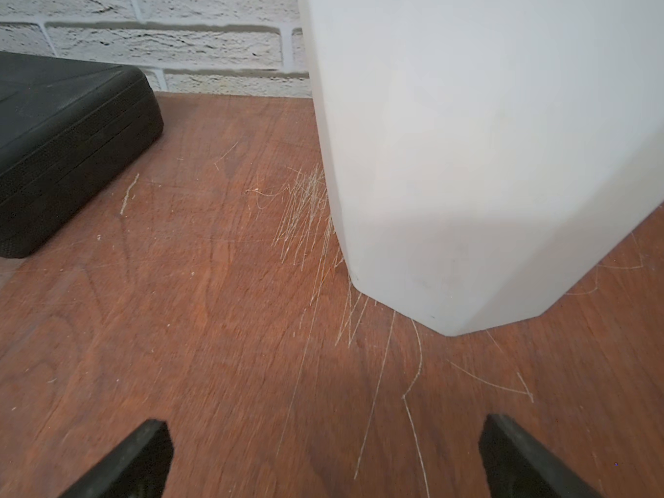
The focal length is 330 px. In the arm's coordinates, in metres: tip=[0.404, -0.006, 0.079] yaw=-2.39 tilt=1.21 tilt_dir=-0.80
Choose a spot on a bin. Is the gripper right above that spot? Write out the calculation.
Bin: at (509, 139)
Going straight down, the gripper lands at: (338, 486)
Gap right in the image ~ 0.055 m
Gap up in the image ~ 0.062 m
Image right, in the arm's axes = (cos(yaw), sin(yaw)) = (cos(-2.39), sin(-2.39)) = (-0.731, -0.683)
Image up, in the arm's axes = (-sin(yaw), cos(yaw)) = (0.683, -0.731)
Move = gap right * image right + gap up * image up = 0.055 * (-0.731, -0.683) + 0.062 * (0.683, -0.731) = (0.002, -0.083) m
Target = tip + move = (0.404, -0.006) + (0.002, -0.083) = (0.406, -0.089) m
Distance to move = sqrt(0.002**2 + (-0.083)**2) = 0.083 m
Lined up (within 0.02 m)? 0.083 >= 0.02, so no
